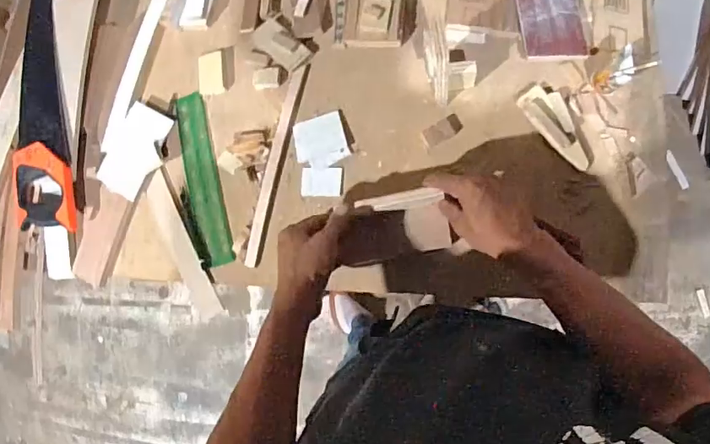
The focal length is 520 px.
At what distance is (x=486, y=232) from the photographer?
525mm

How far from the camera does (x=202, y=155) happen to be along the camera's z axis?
71.3 centimetres

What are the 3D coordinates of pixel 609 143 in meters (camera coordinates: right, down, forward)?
(0.329, -0.109, 0.621)

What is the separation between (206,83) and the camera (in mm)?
726

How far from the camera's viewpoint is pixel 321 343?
5.033 ft

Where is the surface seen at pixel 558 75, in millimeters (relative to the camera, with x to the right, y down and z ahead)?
(267, -202, 643)

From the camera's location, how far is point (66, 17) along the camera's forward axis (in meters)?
0.707

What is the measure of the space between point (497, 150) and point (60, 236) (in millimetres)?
652

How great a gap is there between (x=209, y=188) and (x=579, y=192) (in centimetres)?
50.5

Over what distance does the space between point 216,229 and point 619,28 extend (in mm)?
621

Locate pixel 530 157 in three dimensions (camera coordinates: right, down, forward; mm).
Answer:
(226, -87, 647)

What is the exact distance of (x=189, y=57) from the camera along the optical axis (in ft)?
2.412

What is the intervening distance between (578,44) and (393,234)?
35.3cm

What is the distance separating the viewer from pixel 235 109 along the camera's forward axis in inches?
28.07

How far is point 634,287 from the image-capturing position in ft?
1.988

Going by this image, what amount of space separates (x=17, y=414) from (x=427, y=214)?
2036 mm

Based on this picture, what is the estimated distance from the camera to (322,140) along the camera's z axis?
0.677m
